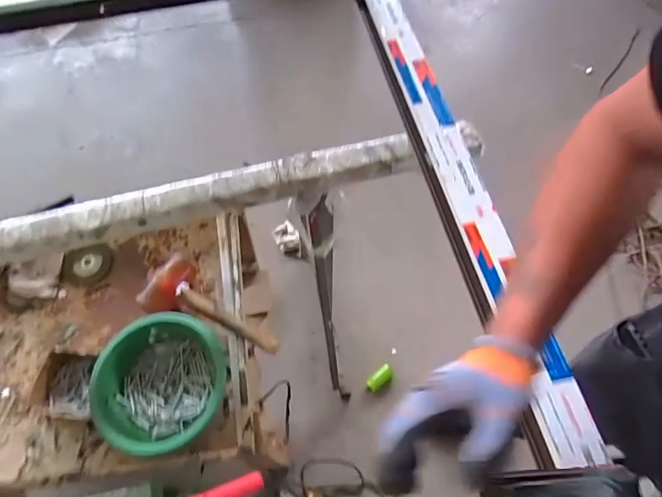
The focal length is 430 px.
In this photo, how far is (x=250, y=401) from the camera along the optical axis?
4.211 feet

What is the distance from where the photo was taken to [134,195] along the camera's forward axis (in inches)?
26.74

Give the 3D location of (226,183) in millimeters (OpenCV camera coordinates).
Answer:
(-174, -108, 702)

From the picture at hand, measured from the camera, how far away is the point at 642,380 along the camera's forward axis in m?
0.53

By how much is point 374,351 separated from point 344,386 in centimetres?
14.0

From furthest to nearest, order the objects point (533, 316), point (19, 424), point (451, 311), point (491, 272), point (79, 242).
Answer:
point (451, 311), point (19, 424), point (79, 242), point (491, 272), point (533, 316)

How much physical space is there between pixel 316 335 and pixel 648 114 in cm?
112.2

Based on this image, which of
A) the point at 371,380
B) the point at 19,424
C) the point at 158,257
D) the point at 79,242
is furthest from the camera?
the point at 371,380

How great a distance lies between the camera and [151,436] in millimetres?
719

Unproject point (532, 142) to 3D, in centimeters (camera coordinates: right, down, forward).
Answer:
(87.3, -46.1, 193.1)

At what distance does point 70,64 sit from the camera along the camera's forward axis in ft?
7.33

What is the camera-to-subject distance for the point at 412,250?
1.13 metres

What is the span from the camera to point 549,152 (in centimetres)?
190.4

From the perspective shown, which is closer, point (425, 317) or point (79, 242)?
point (79, 242)

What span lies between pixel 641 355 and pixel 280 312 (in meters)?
0.98

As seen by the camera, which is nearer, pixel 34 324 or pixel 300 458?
pixel 34 324

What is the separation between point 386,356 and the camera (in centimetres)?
134.6

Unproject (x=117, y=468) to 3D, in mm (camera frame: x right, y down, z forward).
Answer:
(-349, 359, 680)

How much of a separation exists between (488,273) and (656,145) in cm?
21.9

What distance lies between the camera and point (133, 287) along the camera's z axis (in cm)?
89.0

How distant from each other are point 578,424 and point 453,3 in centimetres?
245.5

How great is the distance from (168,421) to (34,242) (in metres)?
0.37

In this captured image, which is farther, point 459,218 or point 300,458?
point 300,458
